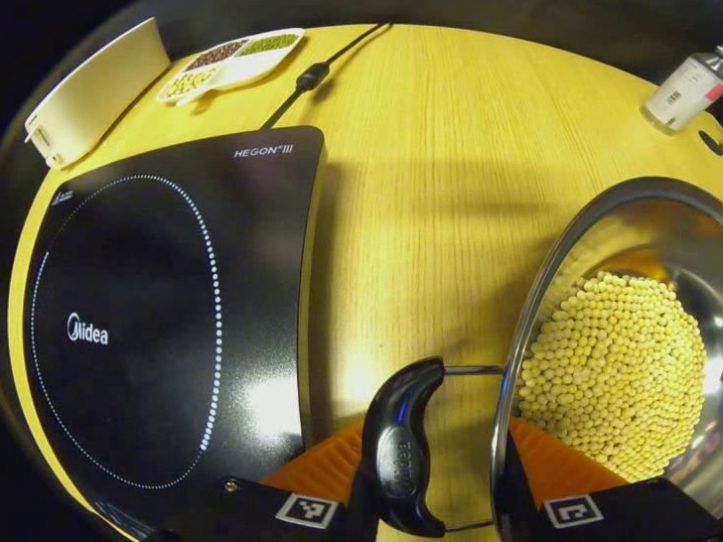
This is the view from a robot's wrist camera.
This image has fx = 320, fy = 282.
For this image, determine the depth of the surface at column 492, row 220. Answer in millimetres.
174 millimetres.
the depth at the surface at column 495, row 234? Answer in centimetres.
17.1 centimetres.
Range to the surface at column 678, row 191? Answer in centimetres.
9.3 centimetres.
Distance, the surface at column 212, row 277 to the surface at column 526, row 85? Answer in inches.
12.0 inches.
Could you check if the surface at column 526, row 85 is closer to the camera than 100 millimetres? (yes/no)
No.
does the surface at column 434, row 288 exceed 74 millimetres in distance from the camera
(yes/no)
Yes.
